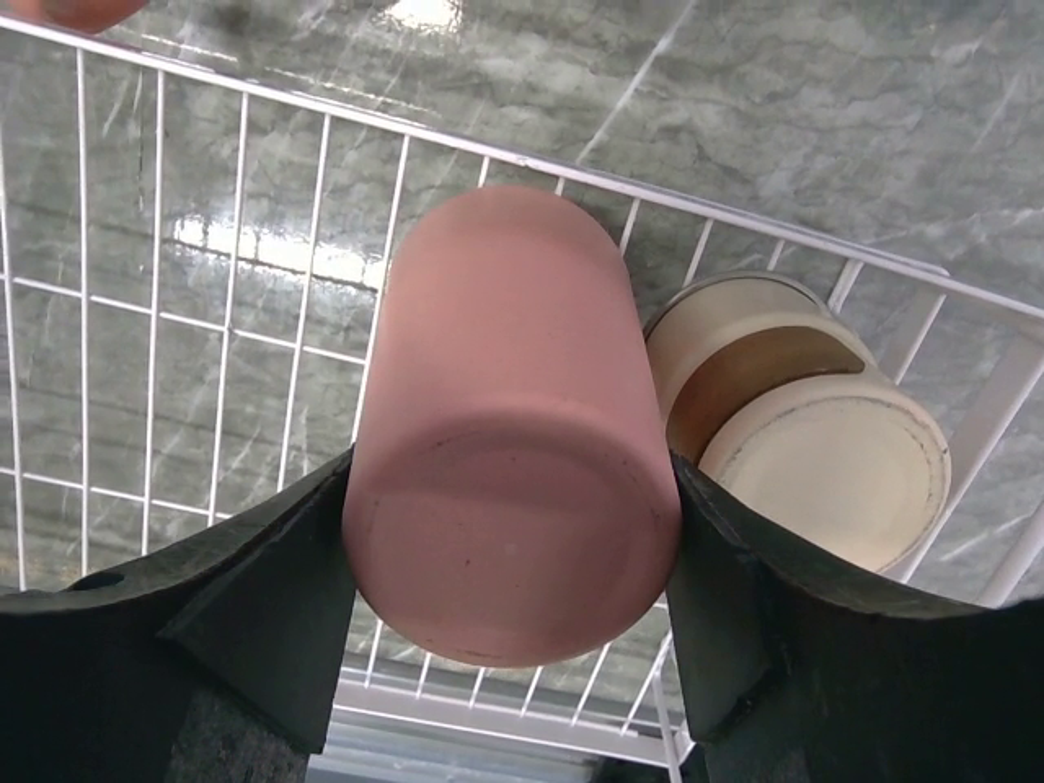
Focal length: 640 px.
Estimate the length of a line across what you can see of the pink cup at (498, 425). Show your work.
Real size ~ 5.7 cm
Opposite edges: (366, 402), (668, 456)
Apparent size = sqrt((668 - 366)**2 + (456 - 402)**2) = 307 px
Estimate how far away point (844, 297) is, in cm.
27.2
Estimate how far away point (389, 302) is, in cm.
16.0
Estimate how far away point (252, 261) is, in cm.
27.1
